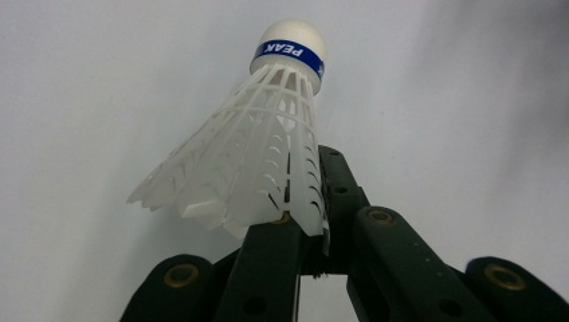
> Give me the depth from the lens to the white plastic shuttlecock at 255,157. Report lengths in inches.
3.2 inches
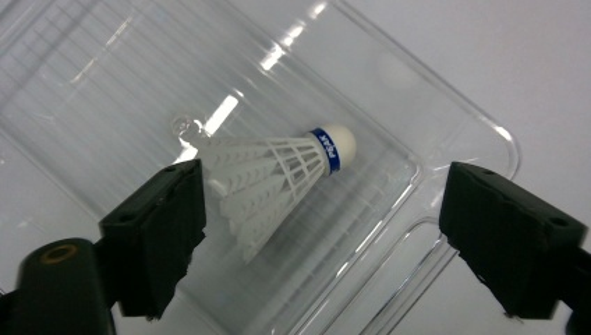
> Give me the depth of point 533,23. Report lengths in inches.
7.3 inches
